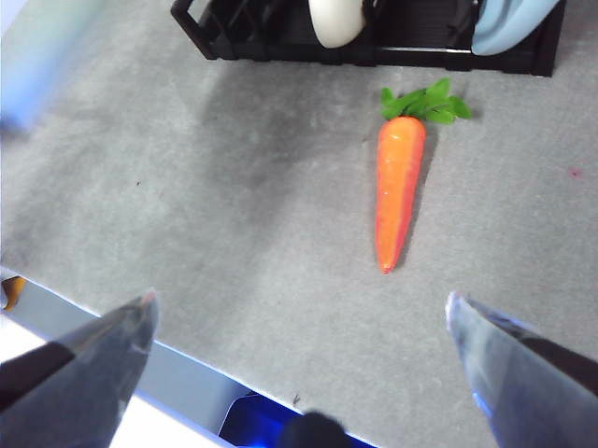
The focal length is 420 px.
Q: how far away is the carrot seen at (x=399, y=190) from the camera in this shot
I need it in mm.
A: 363
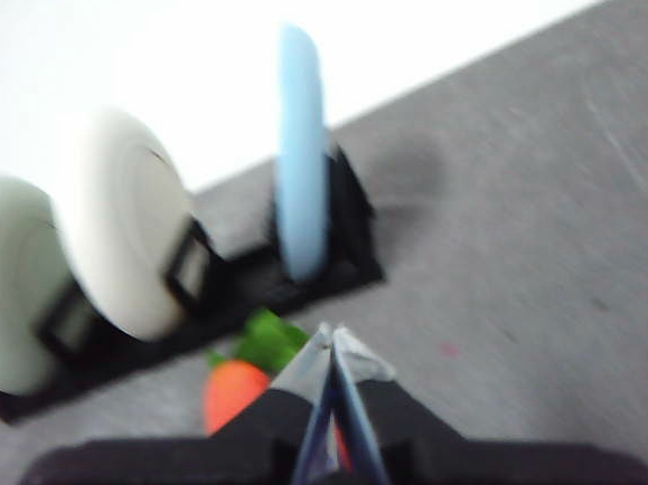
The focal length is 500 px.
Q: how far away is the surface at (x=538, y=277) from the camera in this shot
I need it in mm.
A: 327
